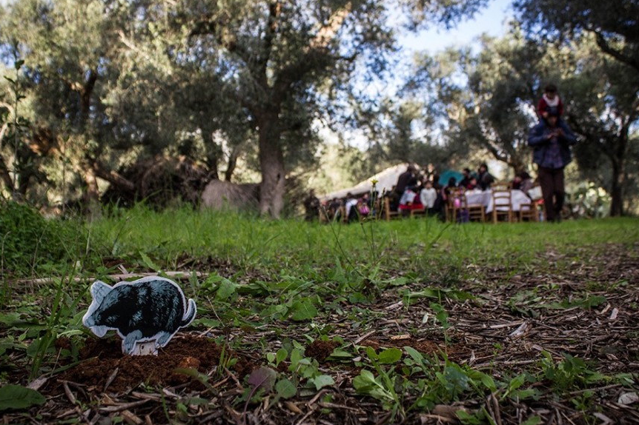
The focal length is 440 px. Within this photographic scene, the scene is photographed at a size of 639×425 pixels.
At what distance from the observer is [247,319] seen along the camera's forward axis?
2097mm

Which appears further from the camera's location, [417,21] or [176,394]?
[417,21]

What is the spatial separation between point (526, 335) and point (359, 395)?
39.1 inches

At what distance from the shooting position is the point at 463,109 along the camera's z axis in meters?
24.5

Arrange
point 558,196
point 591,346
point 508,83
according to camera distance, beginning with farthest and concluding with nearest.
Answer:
point 508,83
point 558,196
point 591,346

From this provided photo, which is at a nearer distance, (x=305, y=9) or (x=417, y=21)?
(x=305, y=9)

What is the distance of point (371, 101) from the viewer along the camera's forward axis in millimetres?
12369

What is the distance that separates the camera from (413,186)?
1450 cm

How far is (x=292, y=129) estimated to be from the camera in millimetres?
13031

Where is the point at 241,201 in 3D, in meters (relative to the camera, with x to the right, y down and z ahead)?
(-2.27, -0.33, 12.72)

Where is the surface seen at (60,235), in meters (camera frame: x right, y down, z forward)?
(-1.95, 0.18, 3.24)

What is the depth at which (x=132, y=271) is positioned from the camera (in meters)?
2.84

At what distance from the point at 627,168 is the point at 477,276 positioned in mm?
25645

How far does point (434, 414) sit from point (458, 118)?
2510 centimetres

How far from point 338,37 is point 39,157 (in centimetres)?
977

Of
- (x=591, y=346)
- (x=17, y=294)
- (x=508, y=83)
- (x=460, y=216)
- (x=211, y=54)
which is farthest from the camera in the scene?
(x=508, y=83)

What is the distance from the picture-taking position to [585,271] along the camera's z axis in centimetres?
346

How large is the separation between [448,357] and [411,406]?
433 mm

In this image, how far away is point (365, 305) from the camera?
2.42 metres

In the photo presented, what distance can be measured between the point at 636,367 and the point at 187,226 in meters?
3.43

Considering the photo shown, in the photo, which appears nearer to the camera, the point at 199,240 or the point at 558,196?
the point at 199,240

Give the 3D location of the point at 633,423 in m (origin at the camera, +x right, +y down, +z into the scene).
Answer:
(0.84, 0.57, 1.23)

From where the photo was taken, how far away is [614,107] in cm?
1835
